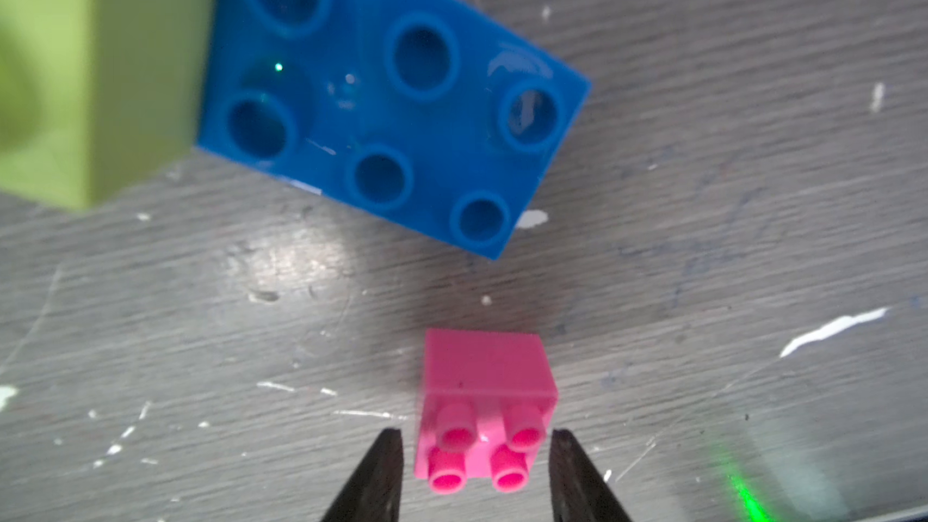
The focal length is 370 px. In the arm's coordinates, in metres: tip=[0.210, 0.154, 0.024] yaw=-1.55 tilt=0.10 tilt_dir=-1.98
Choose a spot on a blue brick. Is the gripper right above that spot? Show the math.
Blue brick: pixel (389, 100)
Going straight down, the gripper lands at: (487, 447)
Error right in the picture ≈ -0.014 m
Error up in the picture ≈ 0.082 m
Picture right, in the arm's axes = (cos(yaw), sin(yaw)) = (cos(-1.55), sin(-1.55)) = (0.021, -1.000)
Picture up, in the arm's axes = (-sin(yaw), cos(yaw)) = (1.000, 0.021)
Move = error right × picture right + error up × picture up = -0.014 × (0.021, -1.000) + 0.082 × (1.000, 0.021) = (0.082, 0.016) m
New position = tip + move = (0.210, 0.154) + (0.082, 0.016) = (0.292, 0.170) m
Length of the move = √(0.082² + 0.016²) = 0.084 m
Lined up (within 0.02 m)? 0.084 ≥ 0.02, so no
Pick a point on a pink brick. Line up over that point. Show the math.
Pink brick: pixel (484, 394)
Going straight down, the gripper lands at: (487, 447)
Error right in the picture ≈ -0.002 m
Error up in the picture ≈ 0.021 m
Picture right, in the arm's axes = (cos(yaw), sin(yaw)) = (cos(-1.55), sin(-1.55)) = (0.021, -1.000)
Picture up, in the arm's axes = (-sin(yaw), cos(yaw)) = (1.000, 0.021)
Move = error right × picture right + error up × picture up = -0.002 × (0.021, -1.000) + 0.021 × (1.000, 0.021) = (0.021, 0.002) m
New position = tip + move = (0.210, 0.154) + (0.021, 0.002) = (0.231, 0.156) m
Length of the move = √(0.021² + 0.002²) = 0.021 m
Lined up to begin with (within 0.02 m)? 0.021 ≥ 0.02, so no
